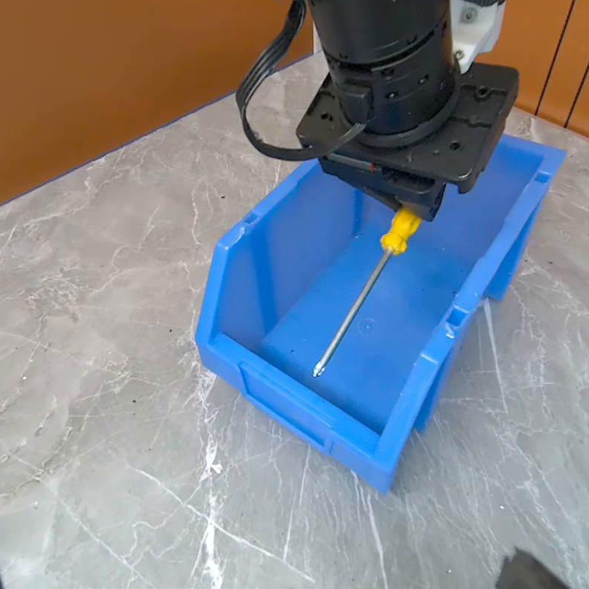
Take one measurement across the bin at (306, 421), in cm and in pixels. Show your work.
True span ≈ 15.8 cm
Edge pixels: (264, 199), (471, 322)
Span in the image = √((471 − 264)² + (322 − 199)²) = 241 px
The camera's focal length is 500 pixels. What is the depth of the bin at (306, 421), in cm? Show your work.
Depth = focal length × true span ÷ span in the image = 500 × 15.8 ÷ 241 = 32.8 cm
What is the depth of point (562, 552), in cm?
29.5
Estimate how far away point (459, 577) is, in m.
0.29
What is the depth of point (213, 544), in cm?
31.8
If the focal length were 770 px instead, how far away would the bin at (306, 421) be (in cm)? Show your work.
Depth = focal length × true span ÷ span in the image = 770 × 15.8 ÷ 241 = 50.5 cm
